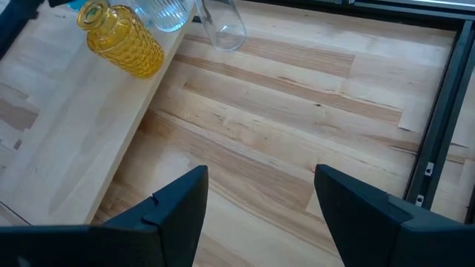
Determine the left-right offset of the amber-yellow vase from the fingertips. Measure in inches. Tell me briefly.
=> Something like 6.2 inches to the left.
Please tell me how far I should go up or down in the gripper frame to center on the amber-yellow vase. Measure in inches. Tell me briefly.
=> 2.3 inches up.
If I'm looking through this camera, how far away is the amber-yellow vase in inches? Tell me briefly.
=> Maybe 11.4 inches.
